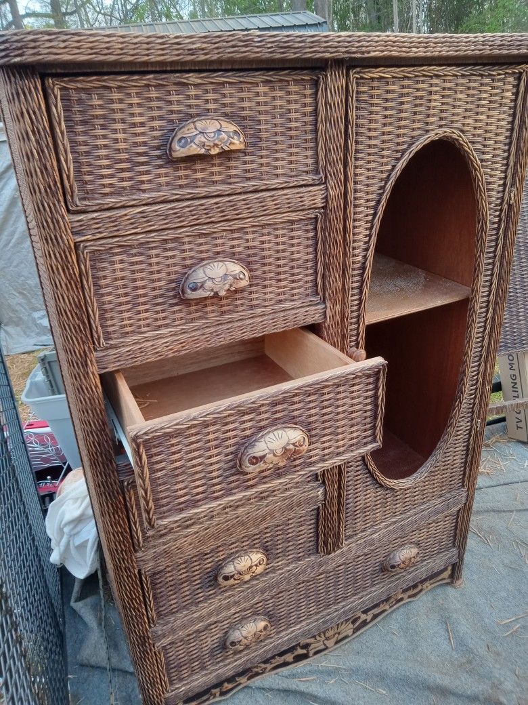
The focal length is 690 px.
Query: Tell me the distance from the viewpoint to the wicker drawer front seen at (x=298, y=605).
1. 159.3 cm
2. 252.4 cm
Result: 1. 159.3 cm
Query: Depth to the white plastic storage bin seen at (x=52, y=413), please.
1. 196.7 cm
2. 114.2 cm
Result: 1. 196.7 cm
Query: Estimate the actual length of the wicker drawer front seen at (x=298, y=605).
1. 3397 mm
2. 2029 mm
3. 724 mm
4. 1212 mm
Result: 3. 724 mm
